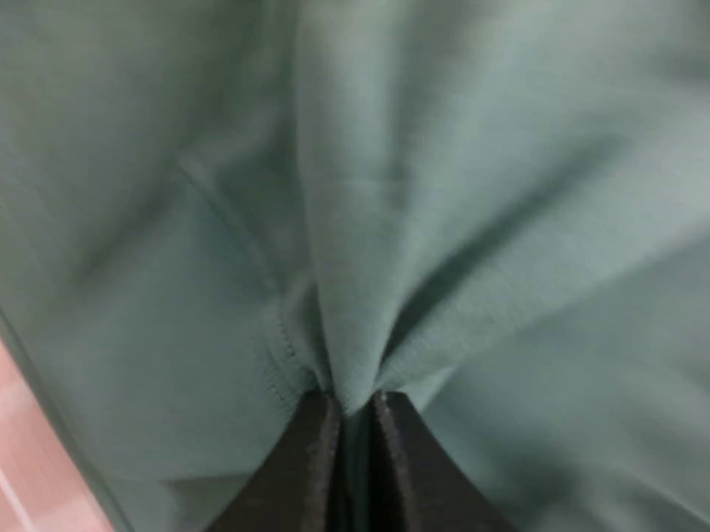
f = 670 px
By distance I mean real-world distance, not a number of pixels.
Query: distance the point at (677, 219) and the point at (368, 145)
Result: 6.9 cm
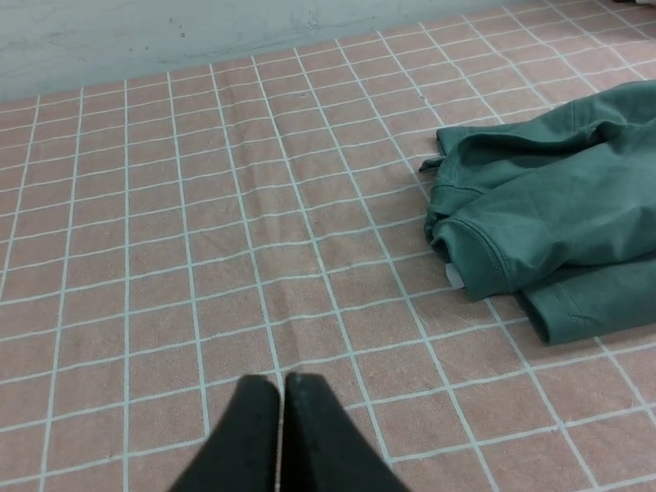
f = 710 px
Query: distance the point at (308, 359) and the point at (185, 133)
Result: 31.7 cm
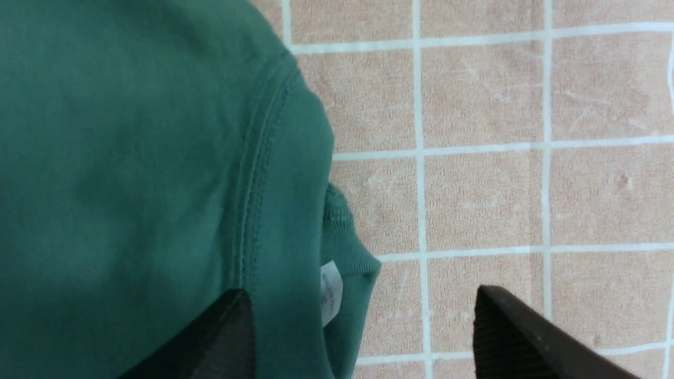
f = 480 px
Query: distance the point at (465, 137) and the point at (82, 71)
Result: 13.1 cm
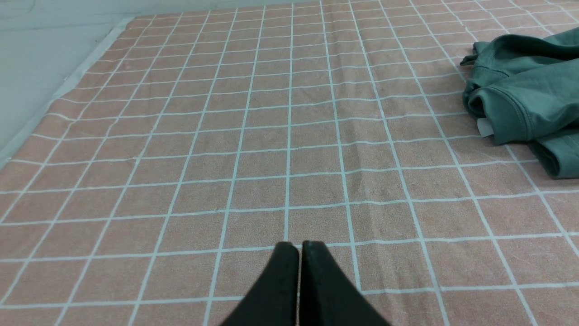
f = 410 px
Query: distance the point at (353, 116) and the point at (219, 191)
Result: 15.8 cm
